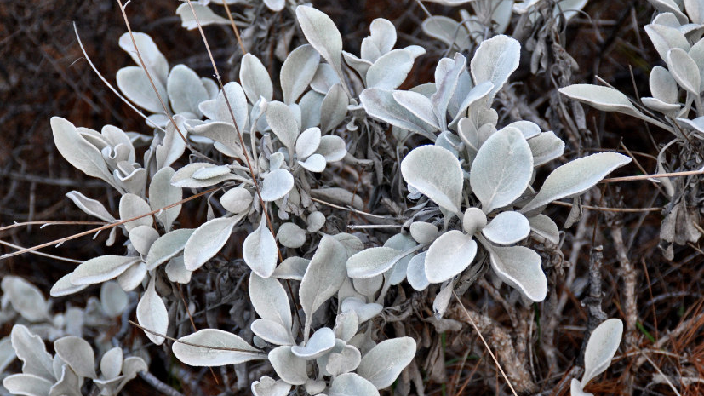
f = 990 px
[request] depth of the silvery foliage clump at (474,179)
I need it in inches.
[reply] The camera is 17.6 in from the silvery foliage clump at (474,179).
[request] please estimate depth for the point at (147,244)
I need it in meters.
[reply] Its depth is about 0.504 m.
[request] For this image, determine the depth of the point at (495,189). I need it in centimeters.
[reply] The camera is 44.5 cm from the point at (495,189).
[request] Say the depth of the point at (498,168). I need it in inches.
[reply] 17.4 in or so.
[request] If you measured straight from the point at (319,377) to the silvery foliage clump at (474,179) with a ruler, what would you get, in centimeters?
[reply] About 12.3 cm apart.
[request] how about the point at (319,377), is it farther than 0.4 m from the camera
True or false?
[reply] True
